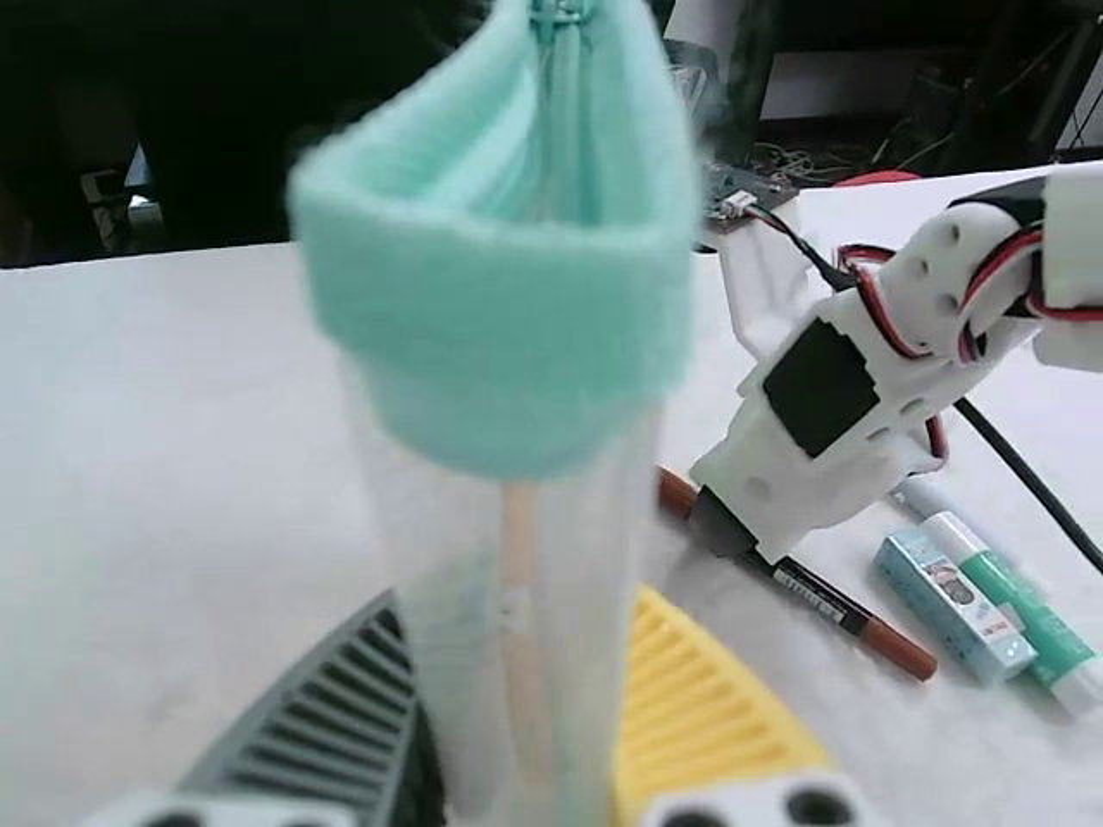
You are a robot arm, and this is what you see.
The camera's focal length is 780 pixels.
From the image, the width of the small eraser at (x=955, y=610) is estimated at 0.8 in.
